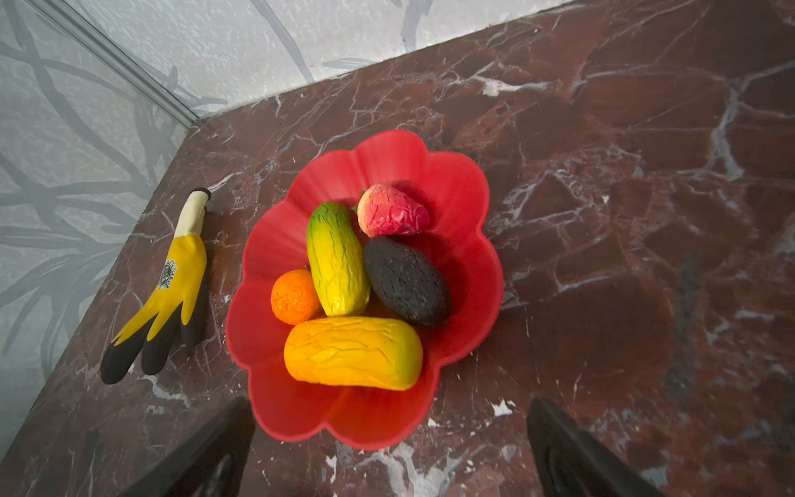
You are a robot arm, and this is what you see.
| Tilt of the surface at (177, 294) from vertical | 70 deg |
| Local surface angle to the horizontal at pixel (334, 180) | 47 deg |
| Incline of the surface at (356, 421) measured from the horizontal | 51 deg |
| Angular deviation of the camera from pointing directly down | 34 deg |
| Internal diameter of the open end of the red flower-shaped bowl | 23.6 cm |
